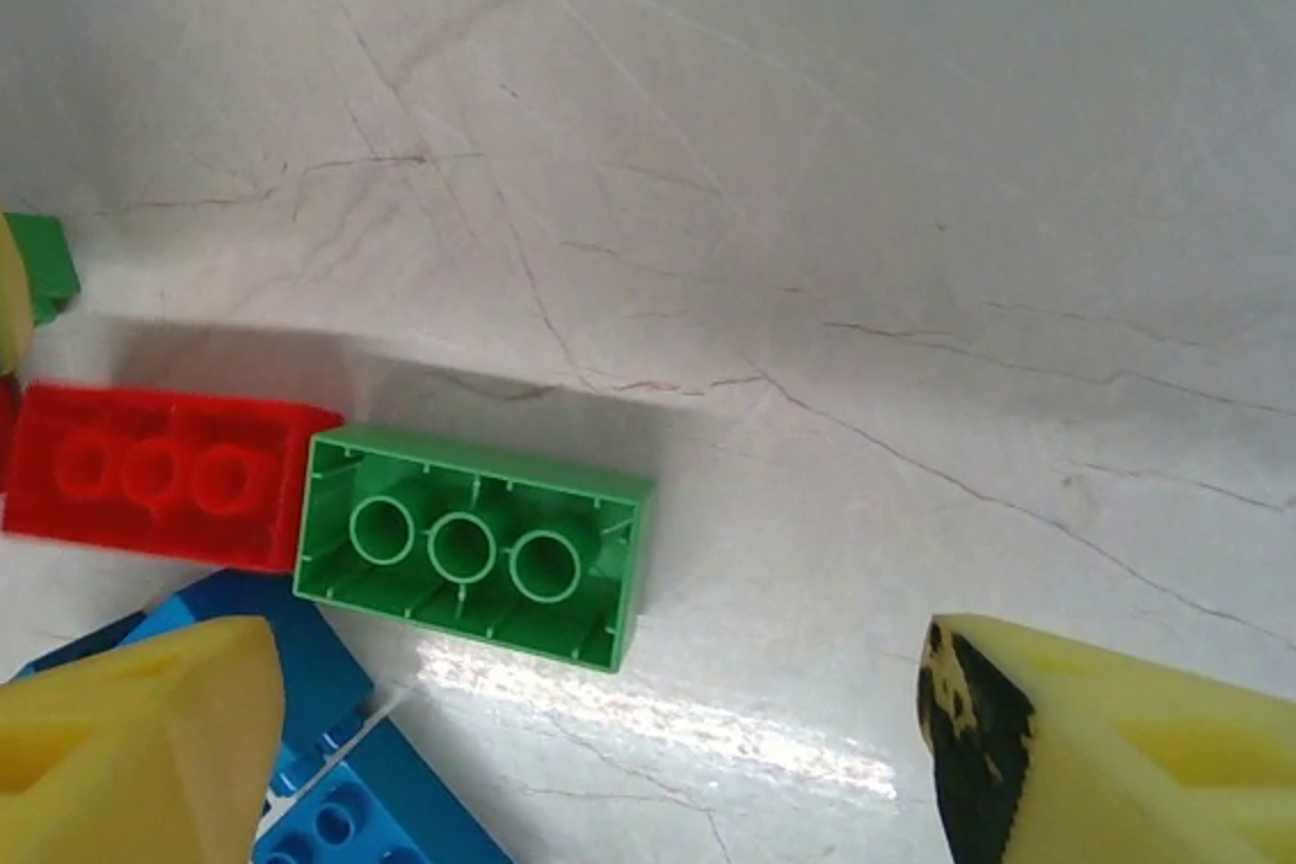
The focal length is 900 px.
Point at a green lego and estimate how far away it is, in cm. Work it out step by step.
Location: (37, 236)
Endpoints: (34, 216), (59, 308)
Size in pixels = √((59 - 34)² + (308 - 216)²) = 95 px
Actual size ≈ 2.1 cm
Distance from the camera = focal length · actual size / size in pixels = 900 · 2.1 / 95 = 19.9 cm
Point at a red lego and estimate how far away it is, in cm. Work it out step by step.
Location: (154, 472)
Endpoints: (158, 553), (183, 393)
Size in pixels = √((183 - 158)² + (553 - 393)²) = 162 px
Actual size ≈ 3.3 cm
Distance from the camera = focal length · actual size / size in pixels = 900 · 3.3 / 162 = 18.3 cm
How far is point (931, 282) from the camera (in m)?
0.164
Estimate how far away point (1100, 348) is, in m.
0.158
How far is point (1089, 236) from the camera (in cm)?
15.8
